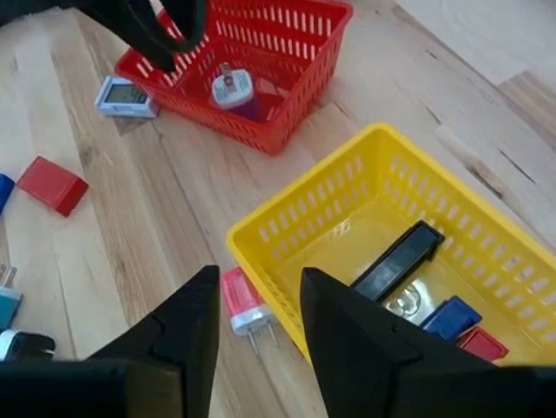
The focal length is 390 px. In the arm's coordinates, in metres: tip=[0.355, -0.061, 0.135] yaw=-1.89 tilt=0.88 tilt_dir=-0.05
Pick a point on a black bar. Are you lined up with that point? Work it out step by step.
Black bar: at (413, 249)
Spot straight below the gripper: (317, 355)
Error right in the image ≈ 0.059 m
Error up in the image ≈ 0.047 m
Image right, in the arm's axes = (cos(yaw), sin(yaw)) = (cos(-1.89), sin(-1.89)) = (-0.314, -0.949)
Image up, in the arm's axes = (-sin(yaw), cos(yaw)) = (0.949, -0.314)
Move = error right × image right + error up × image up = 0.059 × (-0.314, -0.949) + 0.047 × (0.949, -0.314) = (0.026, -0.071) m
Goal = tip + move = (0.355, -0.061) + (0.026, -0.071) = (0.381, -0.132) m
Length of the move = √(0.026² + (-0.071)²) = 0.076 m
Lined up (within 0.02 m)? 0.076 ≥ 0.02, so no
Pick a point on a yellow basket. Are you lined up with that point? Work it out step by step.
Yellow basket: at (329, 224)
Spot straight below the gripper: (317, 355)
Error right in the image ≈ 0.017 m
Error up in the image ≈ 0.080 m
Image right, in the arm's axes = (cos(yaw), sin(yaw)) = (cos(-1.89), sin(-1.89)) = (-0.314, -0.949)
Image up, in the arm's axes = (-sin(yaw), cos(yaw)) = (0.949, -0.314)
Move = error right × image right + error up × image up = 0.017 × (-0.314, -0.949) + 0.080 × (0.949, -0.314) = (0.071, -0.041) m
Goal = tip + move = (0.355, -0.061) + (0.071, -0.041) = (0.426, -0.102) m
Length of the move = √(0.071² + (-0.041)²) = 0.082 m
Lined up (within 0.02 m)? 0.082 ≥ 0.02, so no
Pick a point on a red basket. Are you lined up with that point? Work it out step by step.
Red basket: at (274, 34)
Spot straight below the gripper: (317, 355)
Error right in the image ≈ -0.007 m
Error up in the image ≈ 0.250 m
Image right, in the arm's axes = (cos(yaw), sin(yaw)) = (cos(-1.89), sin(-1.89)) = (-0.314, -0.949)
Image up, in the arm's axes = (-sin(yaw), cos(yaw)) = (0.949, -0.314)
Move = error right × image right + error up × image up = -0.007 × (-0.314, -0.949) + 0.250 × (0.949, -0.314) = (0.239, -0.072) m
Goal = tip + move = (0.355, -0.061) + (0.239, -0.072) = (0.594, -0.133) m
Length of the move = √(0.239² + (-0.072)²) = 0.250 m
Lined up (within 0.02 m)? 0.250 ≥ 0.02, so no
